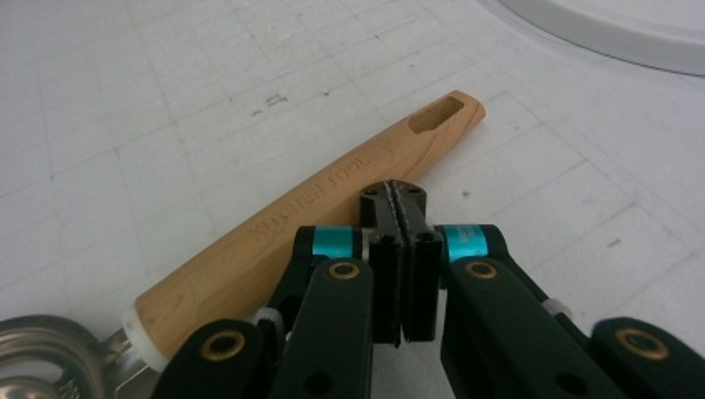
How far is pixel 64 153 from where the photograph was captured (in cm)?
14.0

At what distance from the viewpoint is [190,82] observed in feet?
0.509

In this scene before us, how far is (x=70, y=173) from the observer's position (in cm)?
13.5

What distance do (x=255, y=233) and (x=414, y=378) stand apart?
0.054 m

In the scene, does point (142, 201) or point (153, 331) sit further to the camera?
point (142, 201)

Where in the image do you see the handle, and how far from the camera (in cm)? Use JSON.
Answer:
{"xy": [333, 195], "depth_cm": 9.1}

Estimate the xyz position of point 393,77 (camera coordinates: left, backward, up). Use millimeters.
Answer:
(-17, -147, 50)

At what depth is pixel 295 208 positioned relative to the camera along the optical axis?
9.0cm

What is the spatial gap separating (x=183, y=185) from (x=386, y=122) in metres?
0.076

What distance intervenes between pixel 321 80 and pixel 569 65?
3.93 inches

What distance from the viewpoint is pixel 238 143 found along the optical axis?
0.135 meters

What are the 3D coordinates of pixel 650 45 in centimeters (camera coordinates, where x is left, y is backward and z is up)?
(-11.3, -13.5, 5.8)

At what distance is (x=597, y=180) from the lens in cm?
11.5

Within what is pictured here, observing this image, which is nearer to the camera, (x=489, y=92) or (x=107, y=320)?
(x=107, y=320)

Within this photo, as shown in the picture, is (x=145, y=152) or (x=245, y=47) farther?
(x=245, y=47)

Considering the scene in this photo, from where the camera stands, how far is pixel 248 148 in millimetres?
133

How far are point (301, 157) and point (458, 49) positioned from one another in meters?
0.083

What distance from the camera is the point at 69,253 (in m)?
0.117
